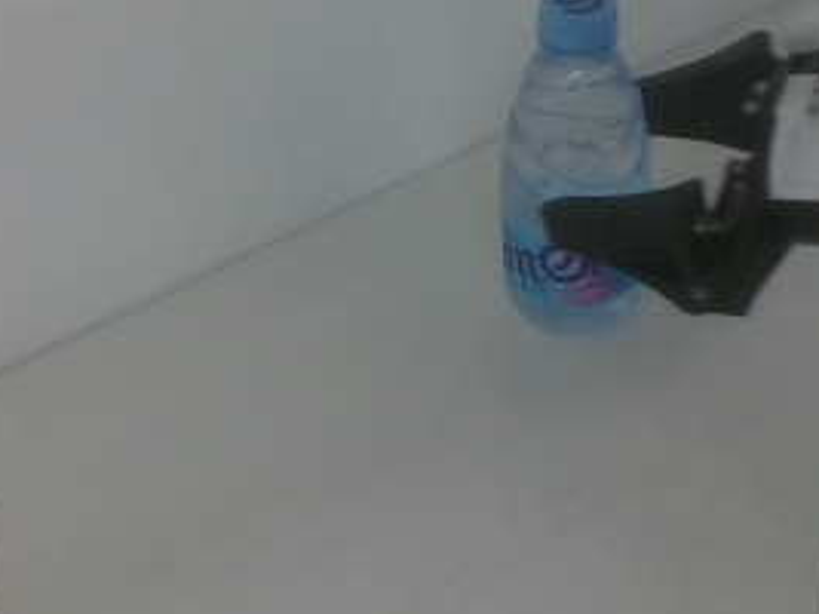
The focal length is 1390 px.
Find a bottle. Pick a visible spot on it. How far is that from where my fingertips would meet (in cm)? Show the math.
Where the fingertips would meet: at (429, 596), depth ≈ 11.9 cm
Bottle: at (572, 176), depth ≈ 57.3 cm
Ahead = object depth − fingertip depth = 57.3 − 11.9 = 45.4 cm
Right of the fingertips ≈ 7.3 cm
Down from the fingertips ≈ -6.4 cm
Distance = √(ahead² + right² + down²) = √(45.4² + 7.3² + (-6.4)²) = 46.4 cm
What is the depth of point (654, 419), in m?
0.599
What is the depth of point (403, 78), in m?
0.693
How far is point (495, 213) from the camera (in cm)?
70.9
